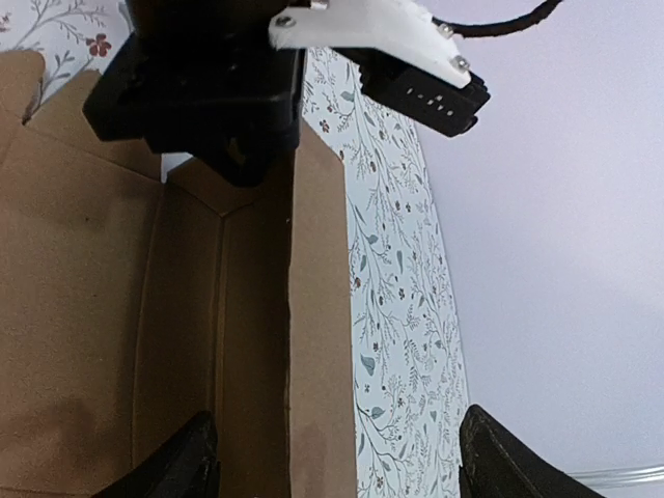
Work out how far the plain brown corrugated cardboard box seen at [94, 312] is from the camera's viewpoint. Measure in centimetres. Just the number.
14.1
